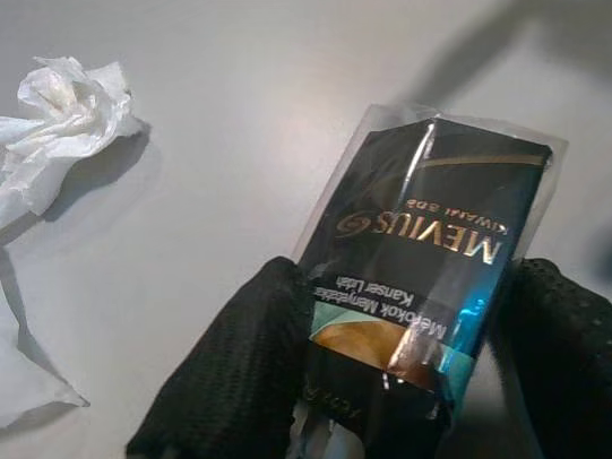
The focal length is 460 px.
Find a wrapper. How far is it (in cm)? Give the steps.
Position in the image: (433, 201)
Endpoints: (310, 279), (478, 351)
Size in the image = √((478 - 310)² + (351 - 279)²) = 183 px
True size ≈ 3.8 cm
Depth = focal length × true size / size in the image = 460 × 3.8 / 183 = 9.6 cm
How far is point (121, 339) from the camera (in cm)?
13.6
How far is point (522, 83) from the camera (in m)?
0.140
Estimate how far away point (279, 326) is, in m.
0.080
